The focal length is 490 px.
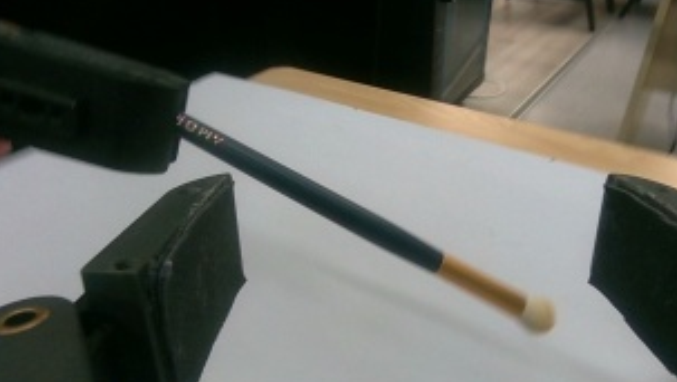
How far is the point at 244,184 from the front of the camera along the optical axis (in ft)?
1.285

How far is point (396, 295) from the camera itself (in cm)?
28.3

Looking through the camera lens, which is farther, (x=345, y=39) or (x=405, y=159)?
(x=345, y=39)

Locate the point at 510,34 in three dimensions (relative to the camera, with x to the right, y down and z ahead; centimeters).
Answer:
(105.9, -96.0, 294.0)

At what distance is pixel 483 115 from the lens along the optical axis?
519 millimetres

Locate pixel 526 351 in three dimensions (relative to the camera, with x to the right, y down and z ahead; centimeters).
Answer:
(9.9, 8.4, 24.3)

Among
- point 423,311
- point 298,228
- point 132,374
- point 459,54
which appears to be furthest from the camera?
point 459,54

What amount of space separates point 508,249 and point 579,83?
2281 millimetres

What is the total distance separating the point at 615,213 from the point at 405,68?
148.7 cm

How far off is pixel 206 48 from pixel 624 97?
1.792 m

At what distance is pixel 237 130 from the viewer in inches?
18.52

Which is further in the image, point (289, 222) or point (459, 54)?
point (459, 54)

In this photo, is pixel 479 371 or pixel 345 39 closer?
pixel 479 371

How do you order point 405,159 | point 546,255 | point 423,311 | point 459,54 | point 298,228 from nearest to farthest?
1. point 423,311
2. point 546,255
3. point 298,228
4. point 405,159
5. point 459,54

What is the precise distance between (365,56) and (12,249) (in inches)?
48.44

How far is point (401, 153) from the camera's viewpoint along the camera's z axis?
0.422m

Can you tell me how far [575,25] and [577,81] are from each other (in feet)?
3.218

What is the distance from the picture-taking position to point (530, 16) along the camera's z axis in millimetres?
3228

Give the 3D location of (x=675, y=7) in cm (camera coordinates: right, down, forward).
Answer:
(89.1, -48.6, 122.2)

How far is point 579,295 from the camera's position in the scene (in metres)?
0.271

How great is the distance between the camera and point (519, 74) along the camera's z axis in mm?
2384

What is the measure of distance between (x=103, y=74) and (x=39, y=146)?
0.082 feet

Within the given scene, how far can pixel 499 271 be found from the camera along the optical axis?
293 millimetres
